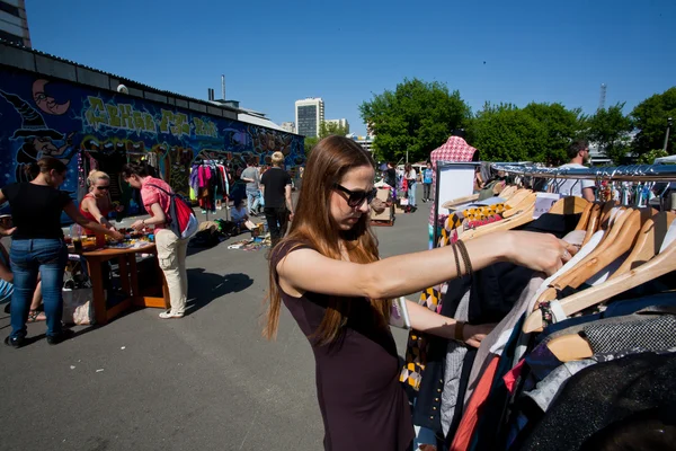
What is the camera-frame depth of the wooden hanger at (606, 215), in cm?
167.6
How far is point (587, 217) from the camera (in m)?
1.810
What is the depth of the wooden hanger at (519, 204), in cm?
258.2
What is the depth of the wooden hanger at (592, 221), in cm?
171.4
